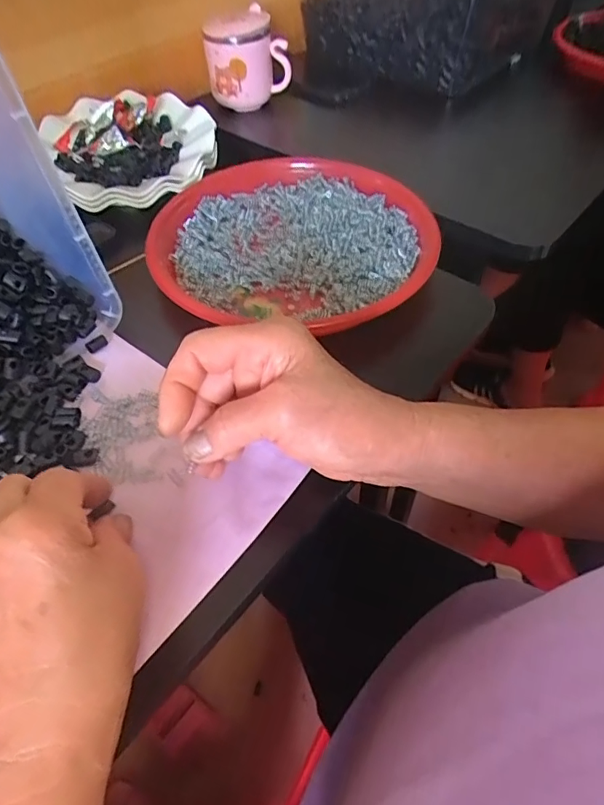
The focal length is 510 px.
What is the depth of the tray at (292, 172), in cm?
43.7
